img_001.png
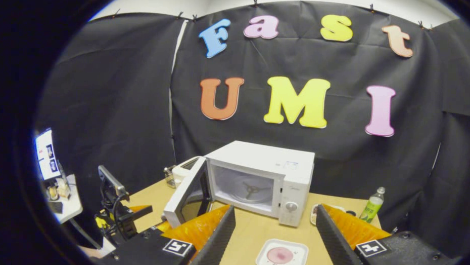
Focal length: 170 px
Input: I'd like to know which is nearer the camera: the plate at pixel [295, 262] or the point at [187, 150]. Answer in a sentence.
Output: The plate at pixel [295, 262] is the nearer one.
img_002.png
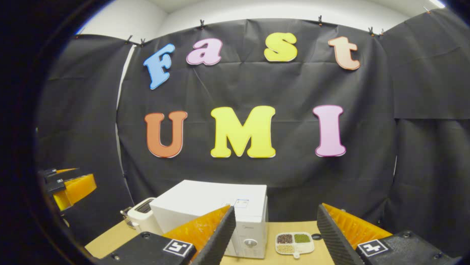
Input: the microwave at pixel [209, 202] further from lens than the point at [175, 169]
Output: no
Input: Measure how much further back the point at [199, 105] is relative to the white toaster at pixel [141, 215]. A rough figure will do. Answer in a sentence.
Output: The gap is 440 millimeters.
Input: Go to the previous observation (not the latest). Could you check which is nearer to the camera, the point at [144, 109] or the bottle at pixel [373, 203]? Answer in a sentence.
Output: The bottle at pixel [373, 203] is nearer.
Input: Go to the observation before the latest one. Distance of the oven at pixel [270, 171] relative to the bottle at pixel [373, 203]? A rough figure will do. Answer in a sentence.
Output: The distance is about 449 millimeters.
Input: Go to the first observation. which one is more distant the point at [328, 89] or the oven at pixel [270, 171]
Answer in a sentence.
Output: That's the point at [328, 89].
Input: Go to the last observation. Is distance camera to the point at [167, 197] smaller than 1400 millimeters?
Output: yes
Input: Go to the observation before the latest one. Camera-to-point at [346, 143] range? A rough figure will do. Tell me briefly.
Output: Estimated at 735 millimeters.
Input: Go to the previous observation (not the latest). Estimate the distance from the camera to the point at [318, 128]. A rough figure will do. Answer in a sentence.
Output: I'd say 808 millimeters.
